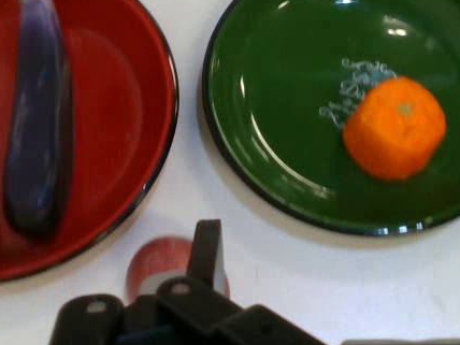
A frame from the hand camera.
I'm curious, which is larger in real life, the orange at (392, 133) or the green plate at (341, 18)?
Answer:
the green plate
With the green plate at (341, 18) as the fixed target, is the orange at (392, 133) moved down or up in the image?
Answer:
up
